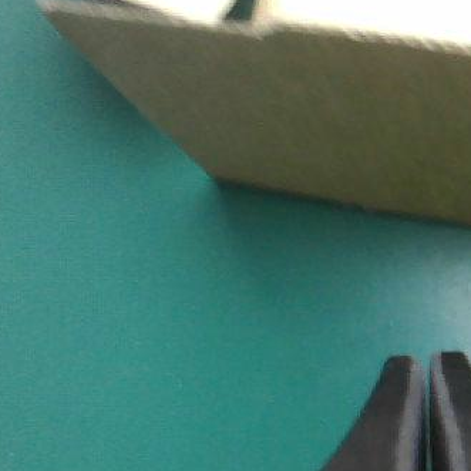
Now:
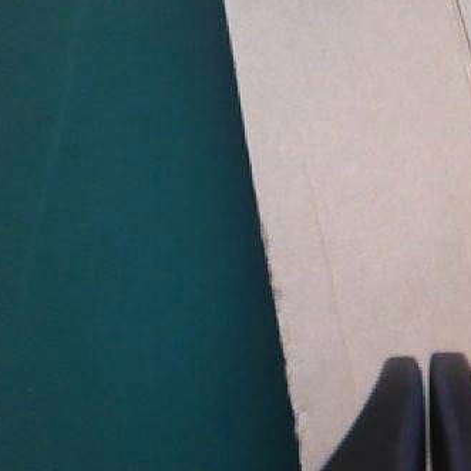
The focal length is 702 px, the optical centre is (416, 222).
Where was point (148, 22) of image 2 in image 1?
[65, 45]
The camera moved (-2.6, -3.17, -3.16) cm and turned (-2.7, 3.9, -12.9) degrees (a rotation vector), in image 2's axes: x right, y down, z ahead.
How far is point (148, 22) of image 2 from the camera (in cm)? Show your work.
Same point in image 1: (65, 45)
Lens distortion: small
With the camera's turn undone = (65, 45) rotated by (2.7, -3.9, 12.9) degrees = (53, -81)
Parallax in y = -81 - 22 = -103 px
Pixels from centre = -81 - 222 = -303 px
Depth = (focal length * move down - pixels from centre * move ahead) / parallax = (702 * (-3.17) - (-303) * (-3.16)) / (-103) = (-2225.34 - 957.48) / (-103) = -3182.82 / (-103) = 30.9 cm
